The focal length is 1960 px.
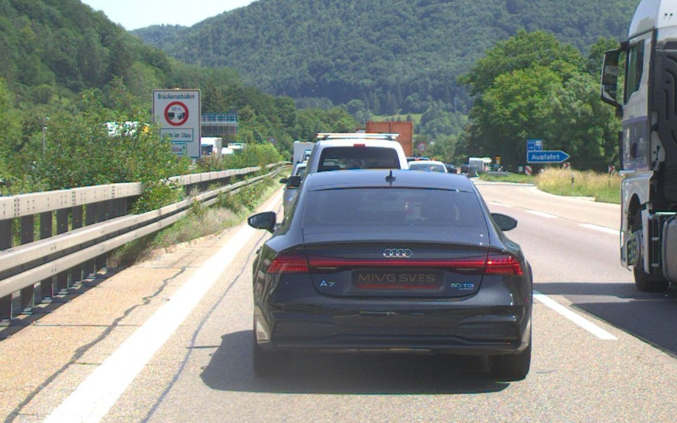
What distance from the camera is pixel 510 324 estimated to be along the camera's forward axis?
1220 cm

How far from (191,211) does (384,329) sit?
21401 millimetres

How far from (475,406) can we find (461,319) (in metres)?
0.53

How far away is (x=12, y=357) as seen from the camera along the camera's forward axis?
14612mm

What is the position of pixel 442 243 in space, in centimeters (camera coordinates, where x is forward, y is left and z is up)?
(1218, -64, -20)

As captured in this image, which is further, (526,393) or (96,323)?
(96,323)

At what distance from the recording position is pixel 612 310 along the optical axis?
19814 millimetres

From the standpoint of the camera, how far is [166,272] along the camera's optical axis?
24991 mm

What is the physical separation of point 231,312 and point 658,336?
4465mm

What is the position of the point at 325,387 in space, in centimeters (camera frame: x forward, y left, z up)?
(1287, 9, -114)

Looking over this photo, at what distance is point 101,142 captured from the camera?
2885cm

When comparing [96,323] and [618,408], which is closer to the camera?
[618,408]

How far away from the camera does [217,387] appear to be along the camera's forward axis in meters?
12.8

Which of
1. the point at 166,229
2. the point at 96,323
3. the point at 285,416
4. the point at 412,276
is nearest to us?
the point at 285,416

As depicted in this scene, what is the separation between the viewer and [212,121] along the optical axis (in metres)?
57.1

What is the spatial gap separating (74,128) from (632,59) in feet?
31.1

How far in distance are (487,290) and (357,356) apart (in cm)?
91

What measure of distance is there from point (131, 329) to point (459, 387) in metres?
4.82

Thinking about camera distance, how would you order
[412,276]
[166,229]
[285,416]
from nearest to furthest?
[285,416], [412,276], [166,229]

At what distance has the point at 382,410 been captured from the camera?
1166 centimetres

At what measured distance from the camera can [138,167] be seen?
92.5ft

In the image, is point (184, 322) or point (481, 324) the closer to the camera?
point (481, 324)

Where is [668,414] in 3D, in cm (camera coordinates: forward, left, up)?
(1158, -195, -119)
